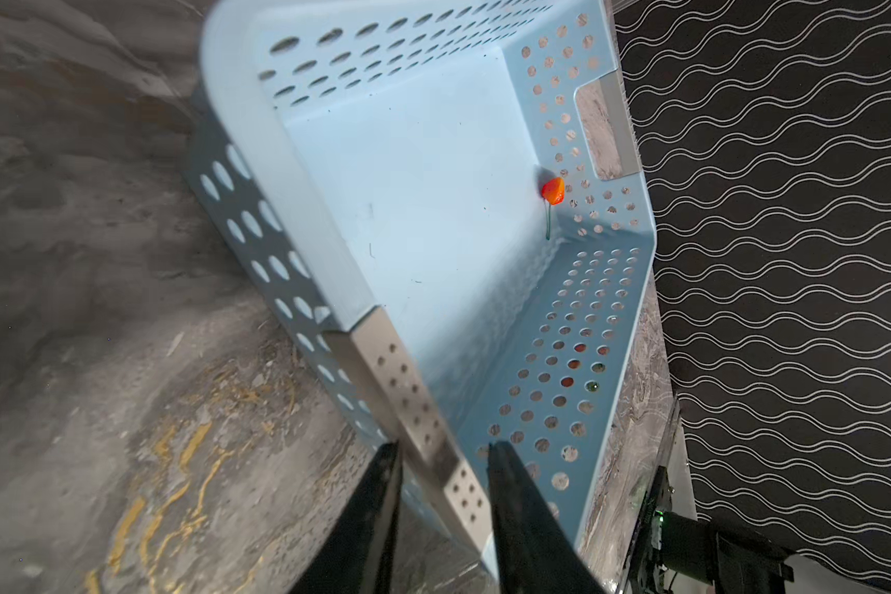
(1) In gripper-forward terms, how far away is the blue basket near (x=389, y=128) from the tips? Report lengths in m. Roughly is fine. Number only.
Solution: 0.14
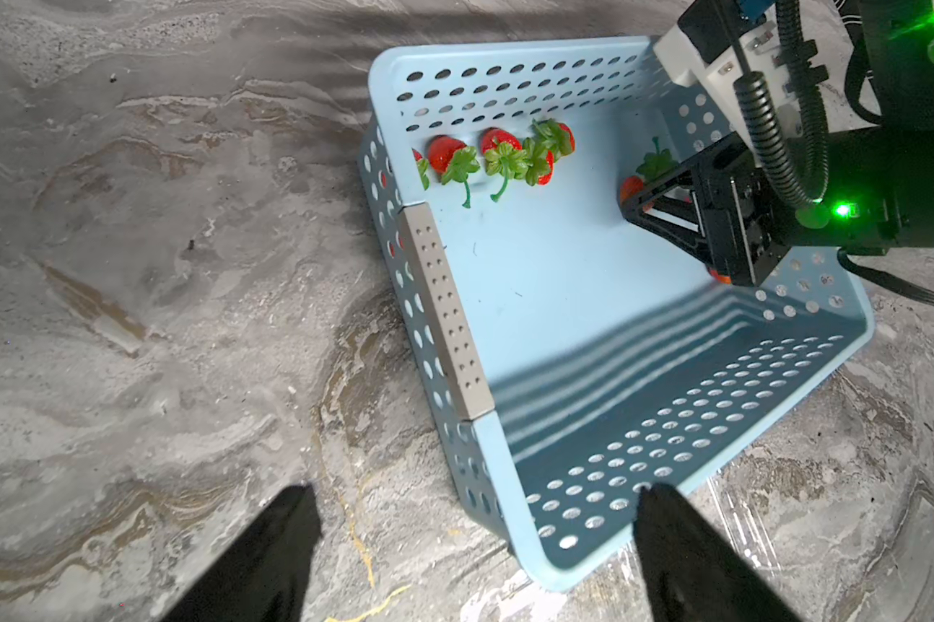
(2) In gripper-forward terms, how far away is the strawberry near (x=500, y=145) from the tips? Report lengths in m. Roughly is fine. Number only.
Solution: 0.23
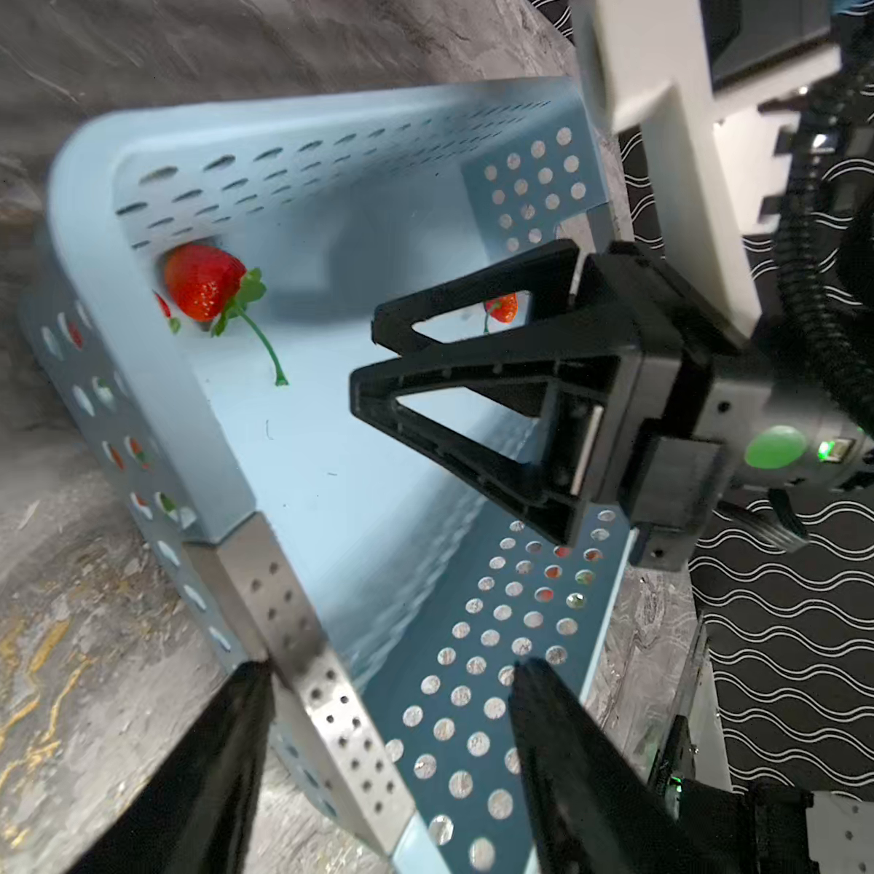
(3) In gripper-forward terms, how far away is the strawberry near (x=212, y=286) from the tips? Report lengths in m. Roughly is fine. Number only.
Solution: 0.10
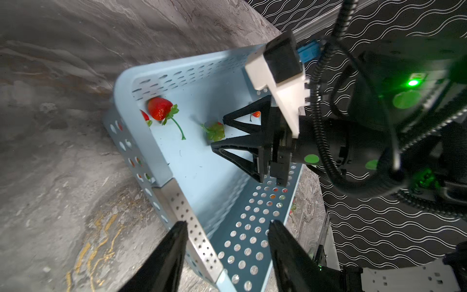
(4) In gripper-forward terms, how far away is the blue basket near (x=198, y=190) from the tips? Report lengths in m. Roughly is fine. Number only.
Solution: 0.10
